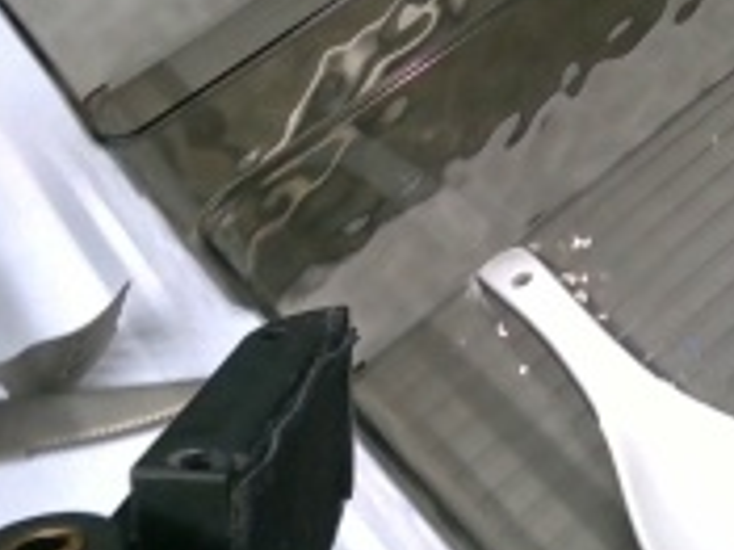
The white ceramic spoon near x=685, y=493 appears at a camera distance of 0.19 metres.
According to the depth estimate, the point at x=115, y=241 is 0.34 metres from the camera.
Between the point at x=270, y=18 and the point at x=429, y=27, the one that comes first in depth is the point at x=429, y=27.
